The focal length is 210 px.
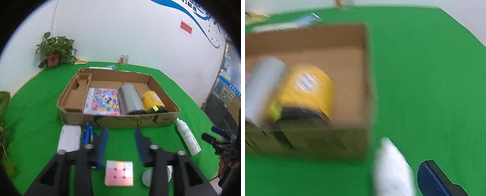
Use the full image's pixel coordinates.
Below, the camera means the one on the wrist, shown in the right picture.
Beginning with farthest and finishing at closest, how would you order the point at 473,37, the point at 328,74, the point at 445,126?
the point at 473,37, the point at 328,74, the point at 445,126

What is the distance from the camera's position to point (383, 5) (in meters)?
1.05

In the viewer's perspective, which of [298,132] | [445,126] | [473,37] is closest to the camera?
[298,132]

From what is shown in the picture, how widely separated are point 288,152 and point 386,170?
0.474 ft

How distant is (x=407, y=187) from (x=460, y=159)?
12.5 centimetres

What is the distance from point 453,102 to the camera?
404 mm

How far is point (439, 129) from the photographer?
35.0 centimetres

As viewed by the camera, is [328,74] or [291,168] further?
[328,74]

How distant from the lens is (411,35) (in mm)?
681

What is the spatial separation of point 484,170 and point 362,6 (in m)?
0.97

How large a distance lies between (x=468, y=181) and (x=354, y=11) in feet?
2.94

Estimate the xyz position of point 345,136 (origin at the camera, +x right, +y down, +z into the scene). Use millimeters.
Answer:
(-24, 49, 264)

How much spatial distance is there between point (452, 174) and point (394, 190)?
112 millimetres

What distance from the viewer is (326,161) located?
0.30 m

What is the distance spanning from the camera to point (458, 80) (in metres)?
0.47

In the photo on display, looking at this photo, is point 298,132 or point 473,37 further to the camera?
point 473,37

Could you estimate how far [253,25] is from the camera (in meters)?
0.96

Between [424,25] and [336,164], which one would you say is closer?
[336,164]

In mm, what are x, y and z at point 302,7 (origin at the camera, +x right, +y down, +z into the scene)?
(-338, -512, 1072)

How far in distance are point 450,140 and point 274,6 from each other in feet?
3.80

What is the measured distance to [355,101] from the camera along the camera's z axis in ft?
1.35

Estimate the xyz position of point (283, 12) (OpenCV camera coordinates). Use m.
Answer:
(-0.465, -0.506, 1.087)

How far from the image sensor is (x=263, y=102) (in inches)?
11.65
